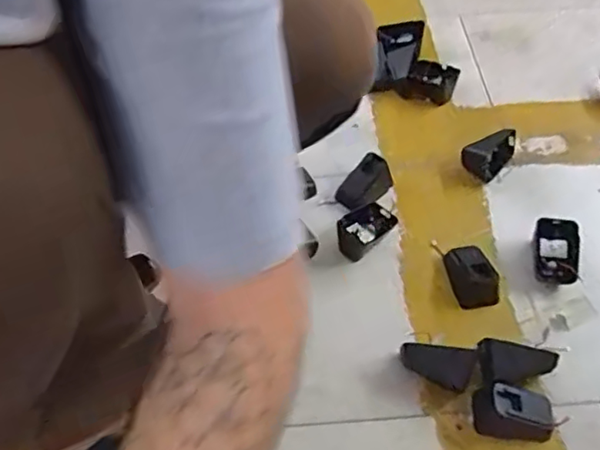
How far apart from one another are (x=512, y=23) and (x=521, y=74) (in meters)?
0.115

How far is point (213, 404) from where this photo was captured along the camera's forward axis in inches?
9.64

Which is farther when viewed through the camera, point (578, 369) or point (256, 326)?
point (578, 369)

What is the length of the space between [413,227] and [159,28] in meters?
0.506

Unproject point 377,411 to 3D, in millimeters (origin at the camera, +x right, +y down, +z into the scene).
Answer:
(72, 172, 551)

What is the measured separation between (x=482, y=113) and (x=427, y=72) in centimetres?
9.1

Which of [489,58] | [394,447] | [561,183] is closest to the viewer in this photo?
[394,447]

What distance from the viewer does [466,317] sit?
62.7cm

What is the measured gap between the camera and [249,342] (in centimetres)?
25.8

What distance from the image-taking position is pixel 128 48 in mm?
217

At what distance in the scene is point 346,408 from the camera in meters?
0.549

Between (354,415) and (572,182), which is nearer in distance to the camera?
(354,415)

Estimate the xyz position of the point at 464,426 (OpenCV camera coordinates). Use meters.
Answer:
(0.153, 0.187, 0.555)

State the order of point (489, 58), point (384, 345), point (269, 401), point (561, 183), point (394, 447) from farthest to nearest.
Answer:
point (489, 58) > point (561, 183) > point (384, 345) > point (394, 447) > point (269, 401)

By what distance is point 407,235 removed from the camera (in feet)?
2.211

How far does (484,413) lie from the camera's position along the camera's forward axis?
55.3cm

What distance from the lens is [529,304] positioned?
630mm

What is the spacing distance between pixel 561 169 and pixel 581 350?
24.2 cm

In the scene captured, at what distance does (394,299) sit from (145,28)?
1.538 feet

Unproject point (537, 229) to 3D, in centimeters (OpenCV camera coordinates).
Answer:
(25.6, 0.5, 65.2)

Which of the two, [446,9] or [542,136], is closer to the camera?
[542,136]

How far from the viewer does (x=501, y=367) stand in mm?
559

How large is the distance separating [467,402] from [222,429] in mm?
380
